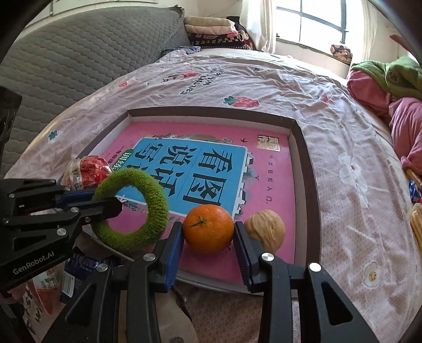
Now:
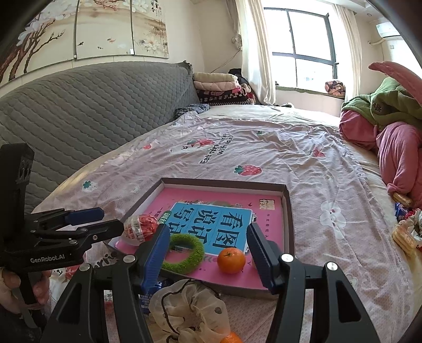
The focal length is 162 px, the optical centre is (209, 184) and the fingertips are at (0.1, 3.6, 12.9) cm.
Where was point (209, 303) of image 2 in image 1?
[160, 324]
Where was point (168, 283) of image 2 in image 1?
[114, 263]
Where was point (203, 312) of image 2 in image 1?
out of view
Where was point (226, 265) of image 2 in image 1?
[197, 241]
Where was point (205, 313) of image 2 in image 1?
out of view
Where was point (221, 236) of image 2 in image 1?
[197, 185]
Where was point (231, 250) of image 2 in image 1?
[208, 212]
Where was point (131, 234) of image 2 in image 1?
[69, 186]
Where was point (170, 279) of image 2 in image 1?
[116, 257]
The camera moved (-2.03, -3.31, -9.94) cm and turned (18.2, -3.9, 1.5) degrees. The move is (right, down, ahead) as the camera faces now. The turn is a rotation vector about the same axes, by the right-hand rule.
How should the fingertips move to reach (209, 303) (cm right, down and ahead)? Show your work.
Same point in image 1: (160, 324)
Lens distortion: too large to triangulate
Depth ≈ 13.2 cm
Right of the camera ≈ 0.0 cm
Down from the camera ≈ 12.0 cm
From the fingertips = (right, down, depth) - fingertips = (0.0, 12.0, 13.2) - (0.1, 3.6, 12.9) = (-0.1, 8.4, 0.3) cm
Would the fingertips close on that exact spot? no
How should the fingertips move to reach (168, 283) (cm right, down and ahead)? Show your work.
Same point in image 1: (114, 263)
Lens distortion: too large to triangulate
Depth ≈ 18.5 cm
Right of the camera ≈ -5.6 cm
Down from the camera ≈ 13.4 cm
From the fingertips = (right, down, depth) - fingertips = (-5.6, 13.4, 18.5) - (0.1, 3.6, 12.9) = (-5.7, 9.8, 5.6) cm
Would the fingertips close on that exact spot? no
